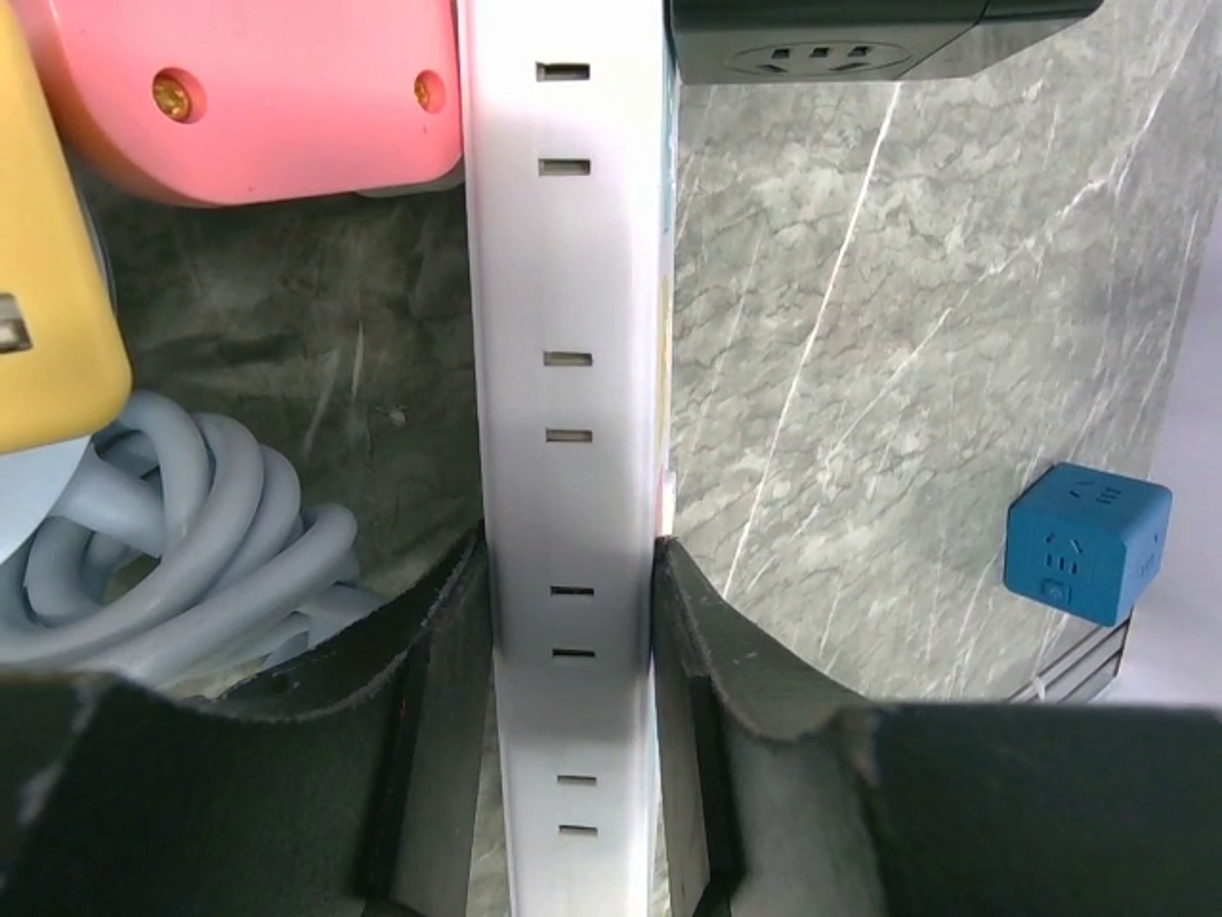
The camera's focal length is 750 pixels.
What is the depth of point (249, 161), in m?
0.089
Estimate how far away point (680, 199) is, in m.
0.210
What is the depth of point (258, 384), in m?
0.154
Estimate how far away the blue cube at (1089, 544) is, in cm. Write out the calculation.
Real span ≈ 7.9 cm
Edge pixels: (1009, 526), (1160, 561)
Apparent span = √((1160 − 1009)² + (561 − 526)²) = 155 px
Distance = focal length × real span ÷ apparent span = 750 × 7.9 ÷ 155 = 38.2 cm
